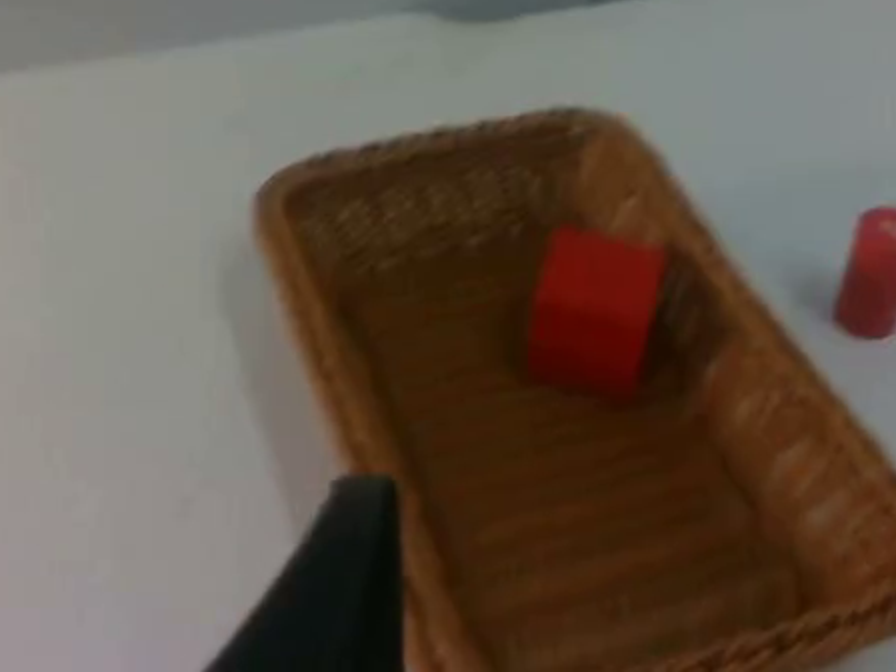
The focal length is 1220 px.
Question: If someone pokes the left side of the cylinder at (885, 261) from the camera's perspective, does it slide farther or closer with respect to the block at (599, 283)?
1) farther 2) closer
Answer: 1

Question: Starting above the cylinder at (885, 261), does the gripper need to move left in the image to reach the block at (599, 283)?
1) yes 2) no
Answer: 1

Question: If the camera pans left, does the basket at (715, 523) leave the frame later or earlier than whatever is at the centre right now?
1) earlier 2) later
Answer: 1

